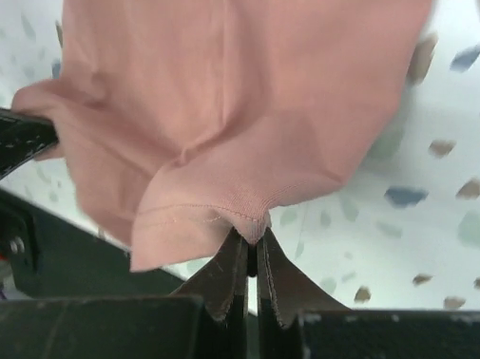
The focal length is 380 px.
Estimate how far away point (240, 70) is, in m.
0.19
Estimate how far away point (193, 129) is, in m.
0.22
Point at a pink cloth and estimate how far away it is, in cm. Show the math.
Position in the image: (226, 87)
Edges: (34, 113), (393, 113)
Apparent size = 393 - 34 = 359 px
True size ~ 19.4 cm
Depth = focal length * true size / apparent size = 380 * 19.4 / 359 = 20.5 cm
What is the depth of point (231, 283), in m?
0.09
